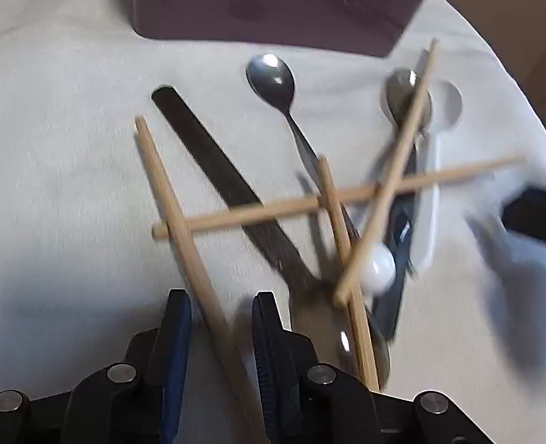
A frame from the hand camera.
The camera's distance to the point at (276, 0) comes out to 7 inches.
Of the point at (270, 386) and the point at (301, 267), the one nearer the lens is the point at (270, 386).
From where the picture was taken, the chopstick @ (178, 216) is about 6 inches away.
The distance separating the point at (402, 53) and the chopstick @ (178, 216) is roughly 8 inches.
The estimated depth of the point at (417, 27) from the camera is 11 inches.
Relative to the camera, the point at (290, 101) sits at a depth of 7 inches.
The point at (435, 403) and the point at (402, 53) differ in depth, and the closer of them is the point at (435, 403).
